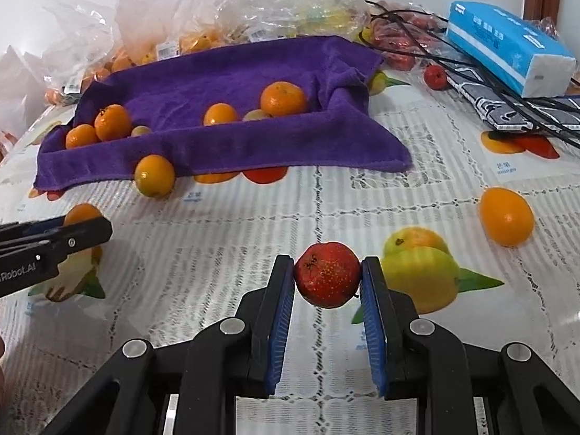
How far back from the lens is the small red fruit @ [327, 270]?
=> The camera is 0.106 m from the small red fruit @ [327, 270].
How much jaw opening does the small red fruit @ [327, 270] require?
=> That'd be about 0.023 m.
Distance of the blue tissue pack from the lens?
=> Depth: 0.256 m.
